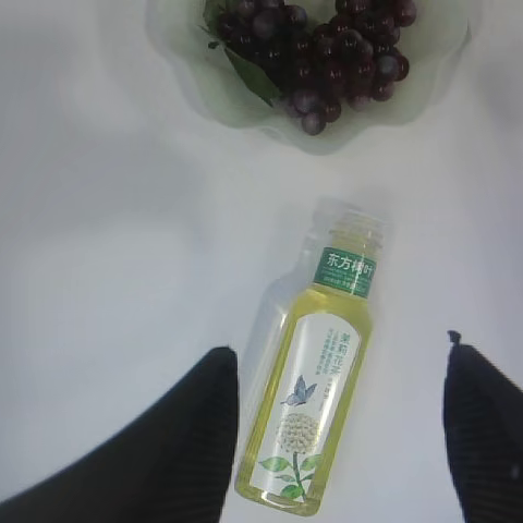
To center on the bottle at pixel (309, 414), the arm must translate left.
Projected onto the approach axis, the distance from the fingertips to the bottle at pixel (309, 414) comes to 18.3 centimeters.
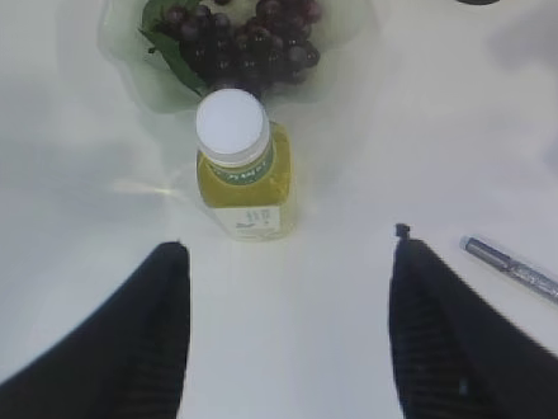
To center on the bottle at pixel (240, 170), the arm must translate left.
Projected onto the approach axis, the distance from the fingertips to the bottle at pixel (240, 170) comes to 21.7 centimeters.
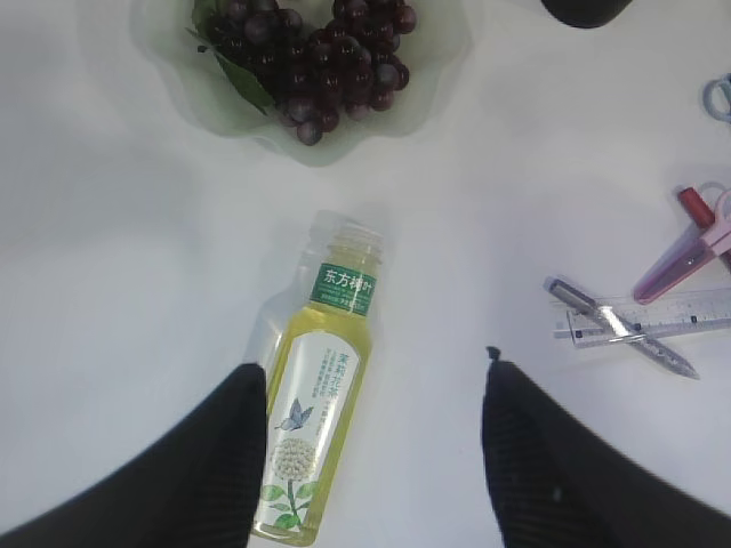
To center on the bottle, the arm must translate left.
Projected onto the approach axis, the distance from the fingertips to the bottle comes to 18.6 centimeters.
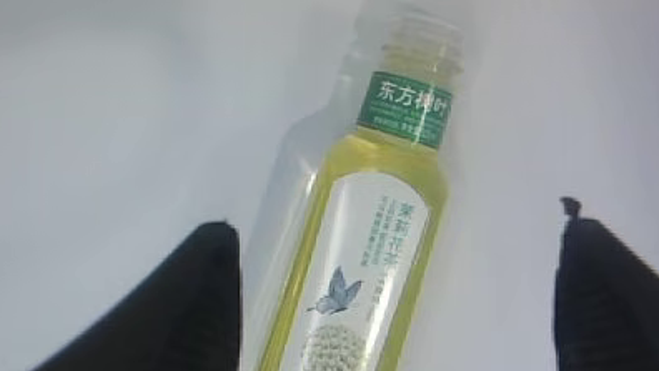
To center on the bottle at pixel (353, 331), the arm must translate left.
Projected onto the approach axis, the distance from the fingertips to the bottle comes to 18.2 centimeters.
